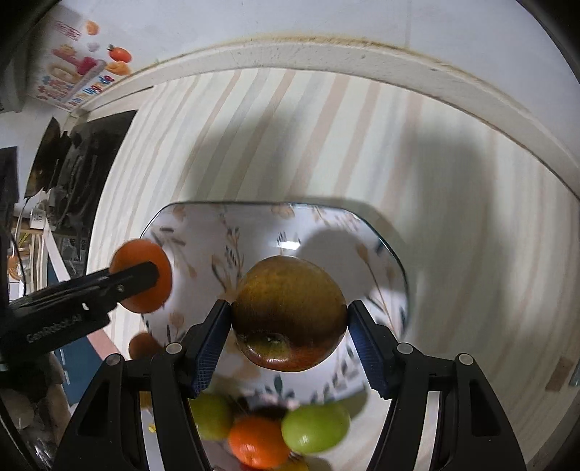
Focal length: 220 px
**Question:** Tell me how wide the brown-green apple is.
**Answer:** roughly 5.6 cm

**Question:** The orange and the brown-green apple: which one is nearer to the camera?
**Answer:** the brown-green apple

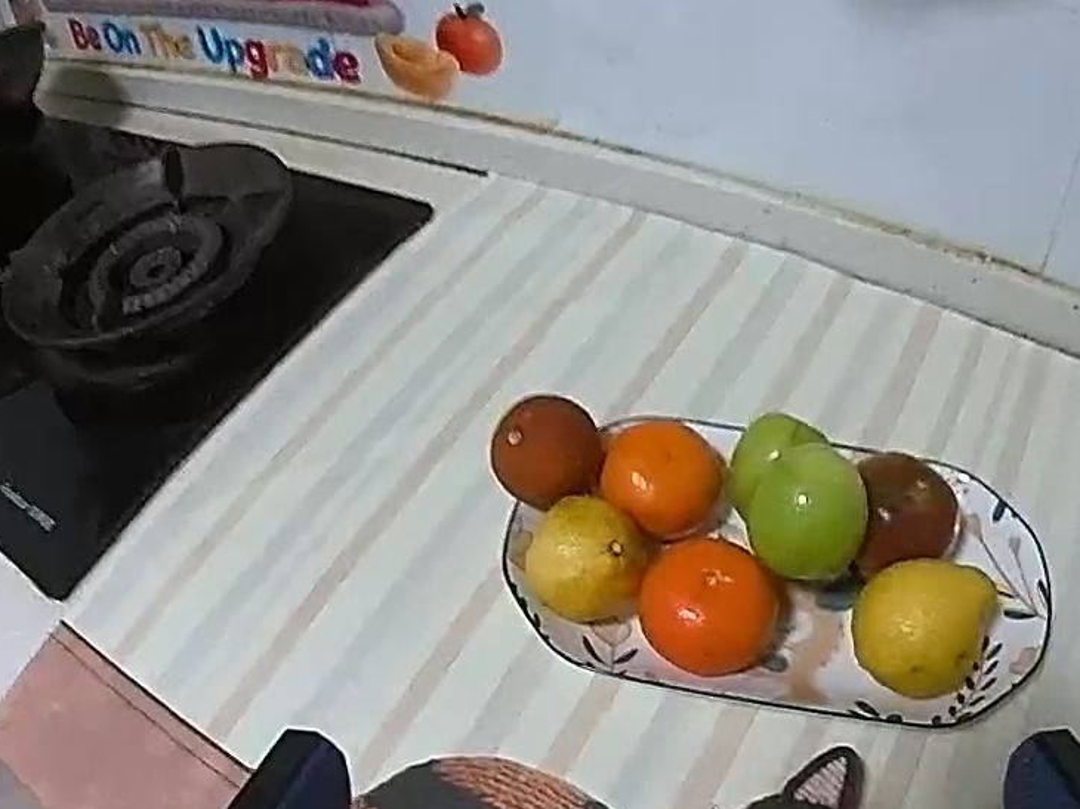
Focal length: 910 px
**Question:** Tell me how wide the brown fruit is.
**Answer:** roughly 5.4 cm

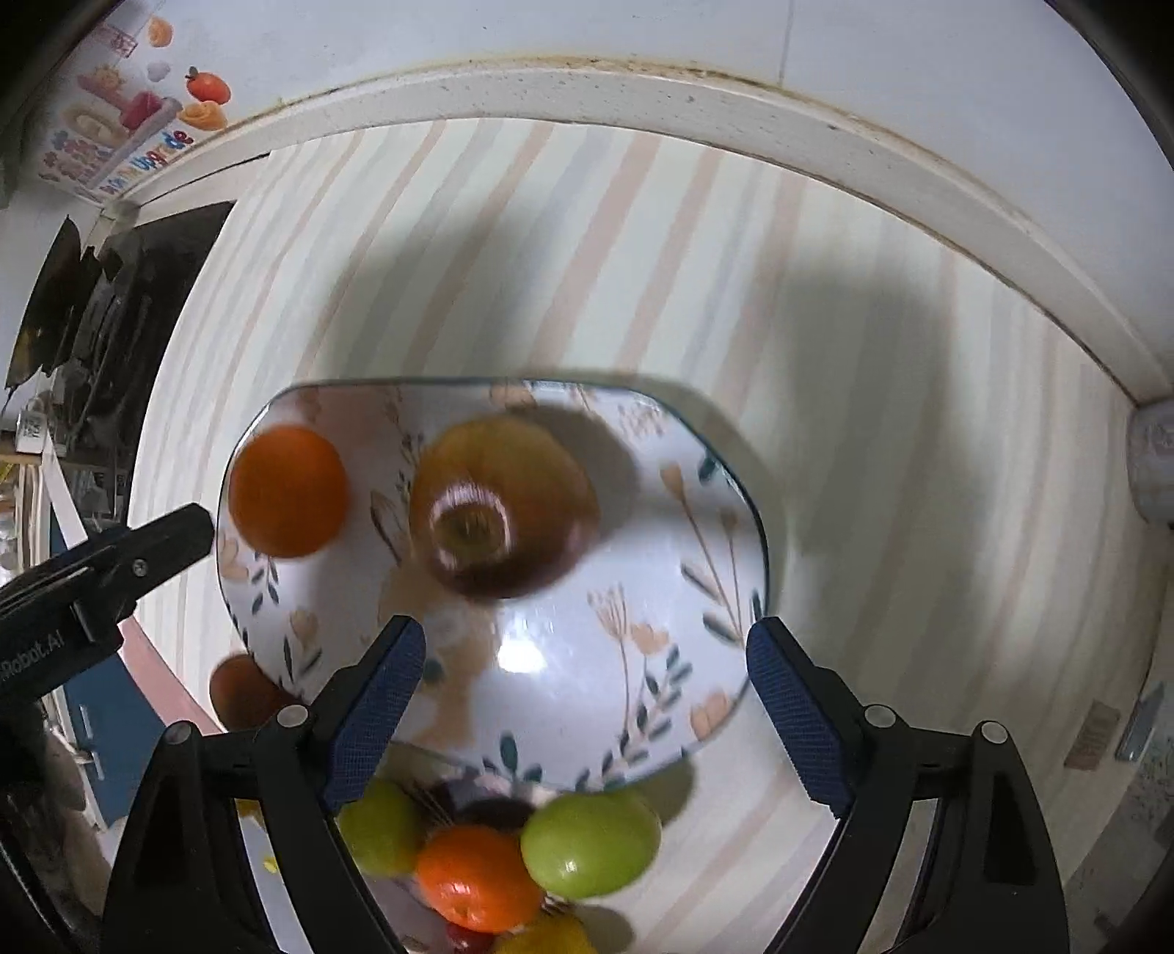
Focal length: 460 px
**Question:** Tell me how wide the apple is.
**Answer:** roughly 5.8 cm

